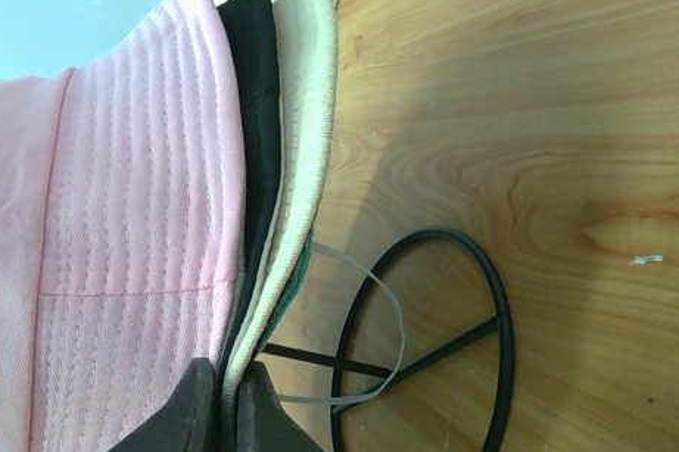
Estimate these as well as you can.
Question: The distance from the gripper fingertips to the pink hat is what (cm)? Roughly is fine. Write numbers in words.
Answer: Seven centimetres

